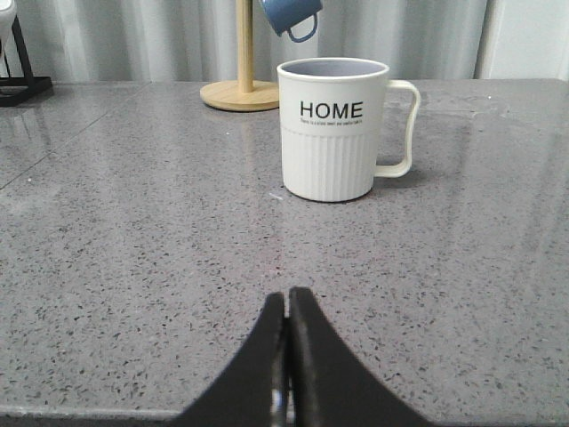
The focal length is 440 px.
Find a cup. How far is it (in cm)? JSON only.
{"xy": [335, 128], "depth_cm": 31.4}
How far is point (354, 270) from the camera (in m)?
0.266
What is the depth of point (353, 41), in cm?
77.1
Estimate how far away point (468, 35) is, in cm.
73.4
